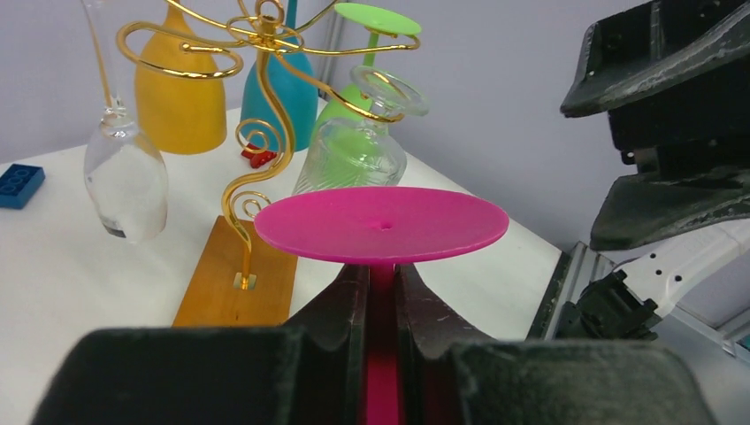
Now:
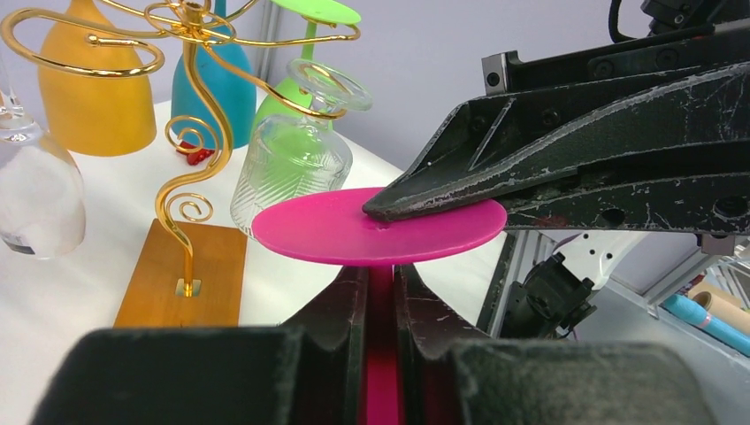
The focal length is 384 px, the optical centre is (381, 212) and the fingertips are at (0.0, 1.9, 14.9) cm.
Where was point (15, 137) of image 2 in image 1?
[117, 134]
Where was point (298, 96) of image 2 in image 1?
[359, 101]
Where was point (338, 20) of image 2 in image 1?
[399, 31]
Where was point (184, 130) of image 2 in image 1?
[252, 133]
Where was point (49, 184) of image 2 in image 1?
[141, 177]
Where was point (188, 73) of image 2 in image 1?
[260, 79]
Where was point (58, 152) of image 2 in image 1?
[149, 149]
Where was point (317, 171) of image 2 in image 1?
[372, 172]
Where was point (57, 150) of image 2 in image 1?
[148, 146]
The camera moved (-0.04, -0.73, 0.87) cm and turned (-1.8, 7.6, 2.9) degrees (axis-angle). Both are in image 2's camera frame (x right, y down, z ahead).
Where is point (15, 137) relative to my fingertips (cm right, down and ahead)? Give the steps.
In image 1: (117, 134)
Lens distortion: small
With the camera's turn undone = (117, 134) rotated by (1.8, -7.6, -2.9) degrees = (27, 128)
Parallax in x = 27 − 15 = 12 px
Pixels from centre = 27 − 381 = -354 px
Depth = (focal length × move right − pixels from centre × move ahead) ÷ parallax = (384 × (-0.04) − (-354) × 0.87) ÷ 12 = (-15.36 − (-307.98)) ÷ 12 = 292.62 ÷ 12 = 24.4 cm
Right of the camera ≈ -23.6 cm
Down from the camera ≈ -4.8 cm
Offset = (right, down, depth) − fingertips = (-23.6, -4.8, 24.4) − (0.0, 1.9, 14.9) = (-23.6, -6.7, 9.5) cm
Is that point where the fingertips would close? no
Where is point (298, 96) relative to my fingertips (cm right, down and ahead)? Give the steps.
In image 1: (359, 101)
Lens distortion: small
With the camera's turn undone = (359, 101) rotated by (1.8, -7.6, -2.9) degrees = (301, 88)
Parallax in y = 88 − 96 = -8 px, too small to triangulate
Depth ≈ 22.6 cm
Right of the camera = (x − centre x) × depth ÷ focal length = (298 − 381) × 22.6 ÷ 384 = -4.9 cm
Down from the camera = (y − centre y) × depth ÷ focal length = (96 − 212) × 22.6 ÷ 384 = -6.8 cm
Offset = (right, down, depth) − fingertips = (-4.9, -6.8, 22.6) − (0.0, 1.9, 14.9) = (-4.9, -8.7, 7.7) cm
Is that point where the fingertips would close? no
